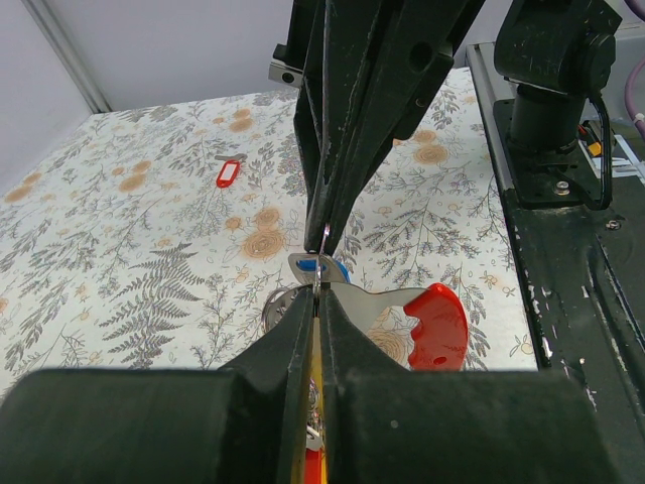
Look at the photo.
* **the red-and-silver clip at (x=229, y=170) lateral offset from jaws (centimeters; positive means right):** -12.0
* **the red grip at (x=439, y=335) lateral offset from jaws (centimeters; positive means right):** 5.7
* **the red grip at (x=439, y=335) camera distance (centimeters):** 18.2
* **end effector to the red-and-silver clip at (x=229, y=170) axial (centimeters):** 32.1
